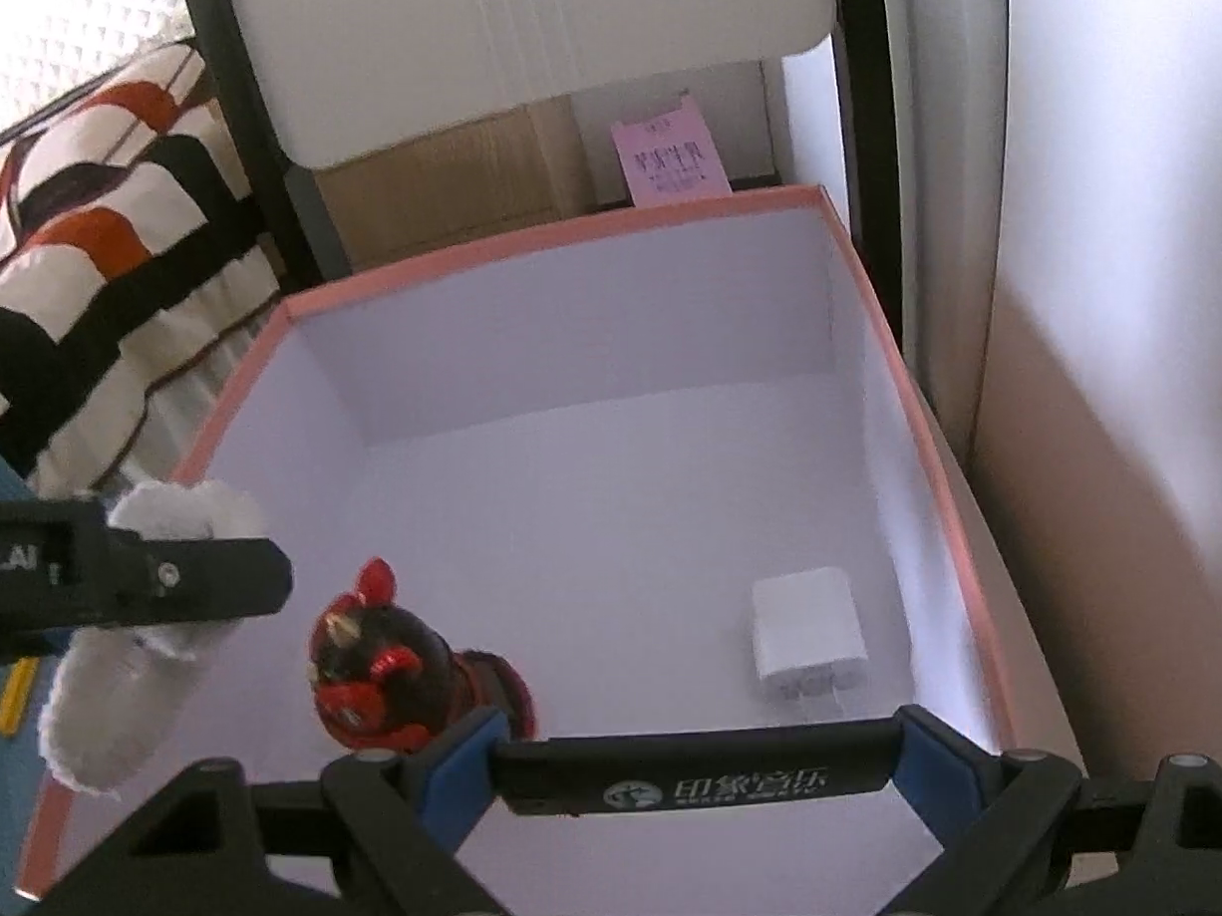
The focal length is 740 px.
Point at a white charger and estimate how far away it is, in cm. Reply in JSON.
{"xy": [809, 634], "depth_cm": 28.4}
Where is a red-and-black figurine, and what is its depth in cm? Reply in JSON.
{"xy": [386, 670], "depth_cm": 23.7}
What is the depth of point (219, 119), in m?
0.798
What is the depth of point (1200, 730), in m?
0.205
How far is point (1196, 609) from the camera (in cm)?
20.2
